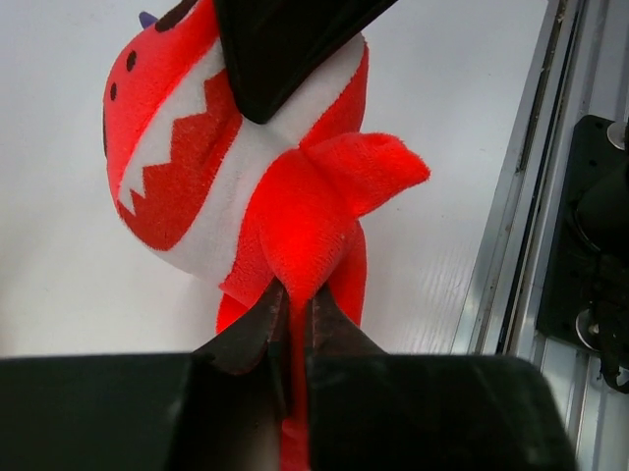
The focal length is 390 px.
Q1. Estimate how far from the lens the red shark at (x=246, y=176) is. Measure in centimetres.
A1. 13.4cm

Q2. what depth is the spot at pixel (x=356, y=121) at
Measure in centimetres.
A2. 15.1cm

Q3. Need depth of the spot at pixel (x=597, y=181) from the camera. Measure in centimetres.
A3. 30.3cm

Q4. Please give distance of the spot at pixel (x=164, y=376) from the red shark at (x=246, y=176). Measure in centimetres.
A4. 10.6cm

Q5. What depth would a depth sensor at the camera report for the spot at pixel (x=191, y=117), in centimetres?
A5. 12.4cm

